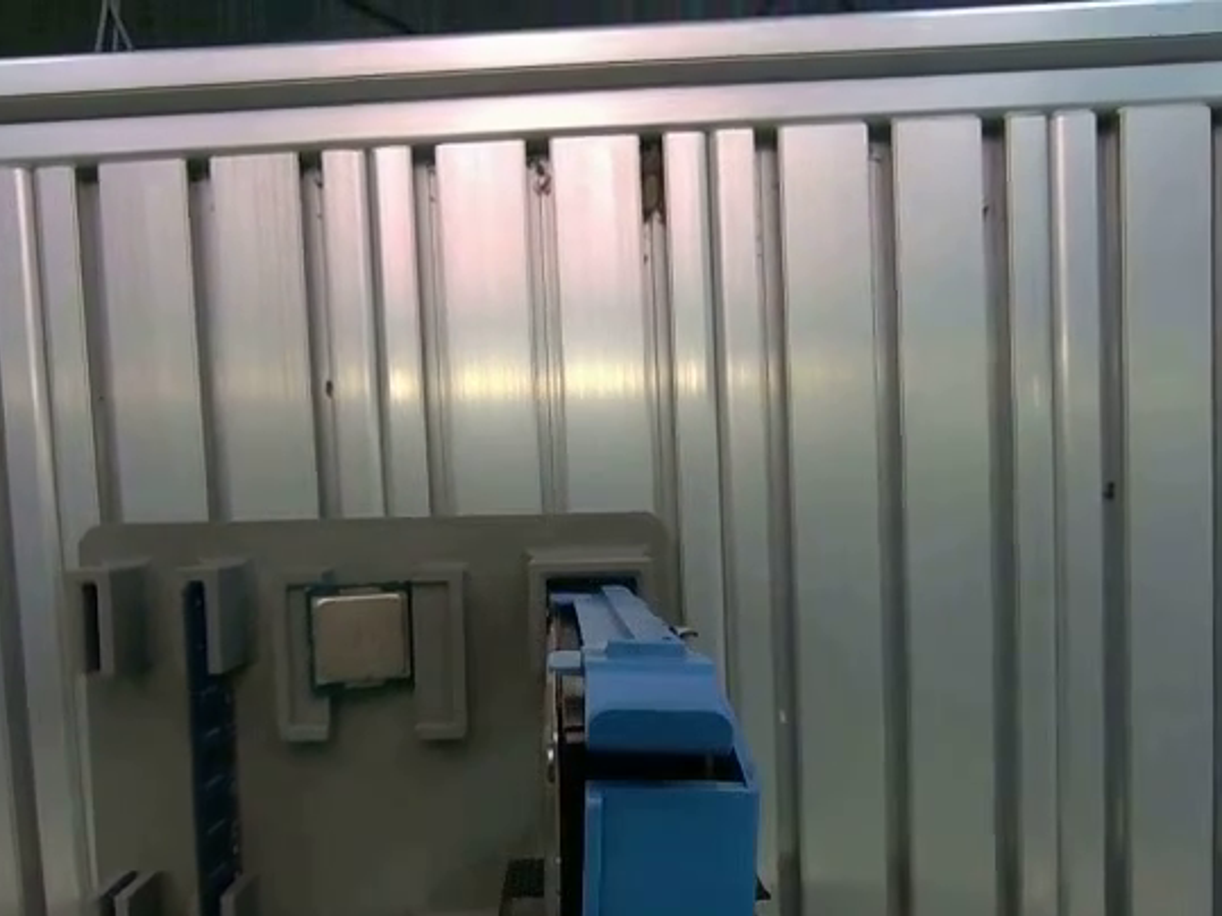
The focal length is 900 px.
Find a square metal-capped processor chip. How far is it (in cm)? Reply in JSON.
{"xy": [357, 624], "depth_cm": 30.6}
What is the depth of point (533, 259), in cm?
31.9
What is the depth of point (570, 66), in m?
0.312
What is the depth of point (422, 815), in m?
0.319
